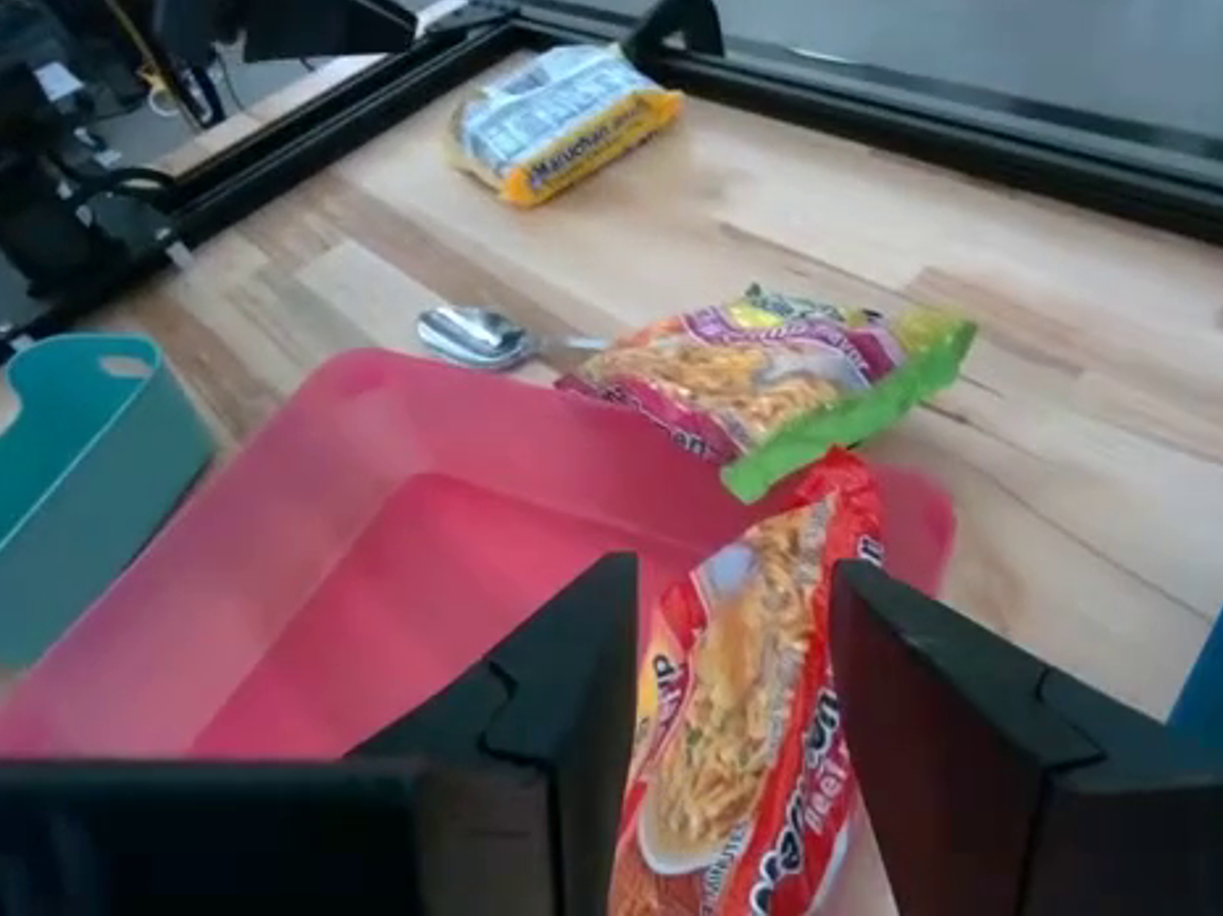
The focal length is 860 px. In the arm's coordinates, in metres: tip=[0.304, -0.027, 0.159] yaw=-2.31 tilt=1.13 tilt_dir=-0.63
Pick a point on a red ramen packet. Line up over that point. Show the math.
Red ramen packet: pixel (743, 780)
Going straight down, the gripper lands at: (810, 814)
Error right in the image ≈ -0.014 m
Error up in the image ≈ 0.011 m
Image right, in the arm's axes = (cos(yaw), sin(yaw)) = (cos(-2.31), sin(-2.31)) = (-0.674, -0.739)
Image up, in the arm's axes = (-sin(yaw), cos(yaw)) = (0.739, -0.674)
Move = error right × image right + error up × image up = -0.014 × (-0.674, -0.739) + 0.011 × (0.739, -0.674) = (0.018, 0.003) m
Goal = tip + move = (0.304, -0.027) + (0.018, 0.003) = (0.322, -0.024) m
Length of the move = √(0.018² + 0.003²) = 0.018 m
Lined up to begin with (within 0.02 m)? 0.018 < 0.02, so yes
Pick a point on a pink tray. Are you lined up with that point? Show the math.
Pink tray: pixel (432, 490)
Going straight down, the gripper lands at: (810, 814)
Error right in the image ≈ -0.156 m
Error up in the image ≈ 0.188 m
Image right, in the arm's axes = (cos(yaw), sin(yaw)) = (cos(-2.31), sin(-2.31)) = (-0.674, -0.739)
Image up, in the arm's axes = (-sin(yaw), cos(yaw)) = (0.739, -0.674)
Move = error right × image right + error up × image up = -0.156 × (-0.674, -0.739) + 0.188 × (0.739, -0.674) = (0.244, -0.011) m
Goal = tip + move = (0.304, -0.027) + (0.244, -0.011) = (0.548, -0.038) m
Length of the move = √(0.244² + (-0.011)²) = 0.244 m
Lined up (within 0.02 m)? 0.244 ≥ 0.02, so no
